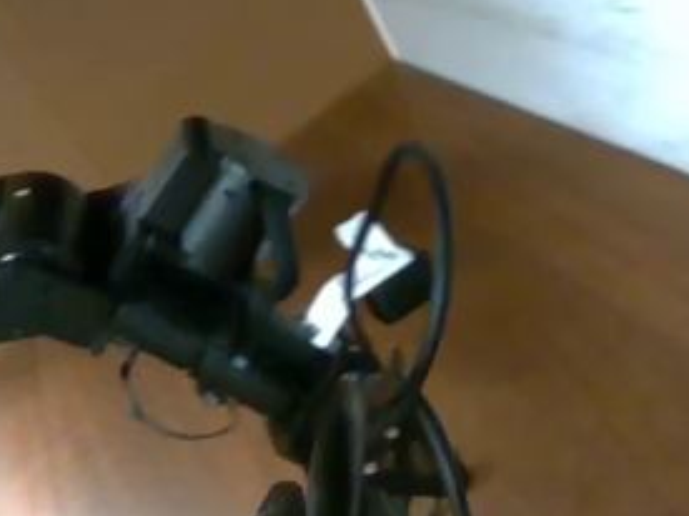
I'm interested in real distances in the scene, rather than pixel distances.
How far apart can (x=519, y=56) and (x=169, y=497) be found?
57.7 centimetres

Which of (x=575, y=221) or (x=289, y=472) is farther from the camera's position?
(x=575, y=221)

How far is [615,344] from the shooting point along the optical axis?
656 mm

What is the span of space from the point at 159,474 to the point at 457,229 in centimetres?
38.3

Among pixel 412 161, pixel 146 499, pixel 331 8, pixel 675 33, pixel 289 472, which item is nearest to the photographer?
pixel 675 33

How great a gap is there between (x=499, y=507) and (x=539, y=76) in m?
0.475

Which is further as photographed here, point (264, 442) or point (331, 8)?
point (331, 8)

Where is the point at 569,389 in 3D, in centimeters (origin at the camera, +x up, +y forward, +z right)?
(-10.3, 64.6, 17.8)

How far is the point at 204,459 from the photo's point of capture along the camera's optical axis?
0.770m

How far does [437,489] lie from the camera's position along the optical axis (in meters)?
0.461

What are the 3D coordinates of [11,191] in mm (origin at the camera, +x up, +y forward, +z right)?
(33, 399, -164)

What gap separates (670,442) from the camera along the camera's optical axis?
57.6 cm

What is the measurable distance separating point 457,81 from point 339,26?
19.4 centimetres

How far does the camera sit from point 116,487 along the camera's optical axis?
0.798 m

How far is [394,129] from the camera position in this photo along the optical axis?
1046 millimetres

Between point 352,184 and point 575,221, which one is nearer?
point 575,221

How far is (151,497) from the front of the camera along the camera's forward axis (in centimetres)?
76.6

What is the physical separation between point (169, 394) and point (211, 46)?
462 millimetres

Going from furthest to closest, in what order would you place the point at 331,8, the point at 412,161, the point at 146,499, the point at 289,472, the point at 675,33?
the point at 331,8, the point at 412,161, the point at 146,499, the point at 289,472, the point at 675,33

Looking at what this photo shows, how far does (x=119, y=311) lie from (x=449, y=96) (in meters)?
0.730

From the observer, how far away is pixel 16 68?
95.7cm

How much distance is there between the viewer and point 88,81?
3.285ft

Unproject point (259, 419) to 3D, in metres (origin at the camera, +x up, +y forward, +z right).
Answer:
(-0.153, 0.777, -0.081)
